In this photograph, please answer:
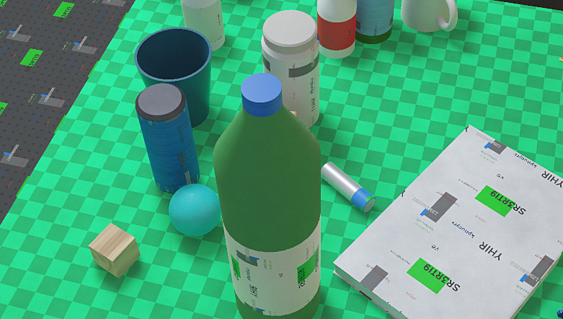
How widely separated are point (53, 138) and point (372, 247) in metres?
0.415

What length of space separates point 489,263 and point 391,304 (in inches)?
4.52

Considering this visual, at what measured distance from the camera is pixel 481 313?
0.781 meters

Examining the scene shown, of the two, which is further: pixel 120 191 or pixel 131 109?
pixel 131 109

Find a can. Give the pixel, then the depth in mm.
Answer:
(168, 136), 828 mm

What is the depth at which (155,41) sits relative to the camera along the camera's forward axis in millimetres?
941

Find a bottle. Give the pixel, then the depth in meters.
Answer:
(270, 208), 0.626 meters

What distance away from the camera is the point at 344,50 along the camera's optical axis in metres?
1.029

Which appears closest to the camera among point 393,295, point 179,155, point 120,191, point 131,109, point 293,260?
point 293,260

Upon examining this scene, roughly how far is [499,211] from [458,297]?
11.8 centimetres

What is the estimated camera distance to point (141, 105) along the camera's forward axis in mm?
815

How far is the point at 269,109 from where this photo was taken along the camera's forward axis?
57.9 cm

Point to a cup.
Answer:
(178,62)

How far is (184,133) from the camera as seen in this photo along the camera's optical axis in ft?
2.753

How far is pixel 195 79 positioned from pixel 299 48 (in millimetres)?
128

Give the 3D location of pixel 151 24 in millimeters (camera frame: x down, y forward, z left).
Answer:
(-187, 1094, 179)

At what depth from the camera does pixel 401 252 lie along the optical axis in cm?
82.8

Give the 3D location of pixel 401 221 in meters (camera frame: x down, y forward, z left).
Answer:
(0.067, 0.851, -0.129)

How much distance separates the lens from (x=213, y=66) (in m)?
1.037

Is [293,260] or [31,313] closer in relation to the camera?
[293,260]
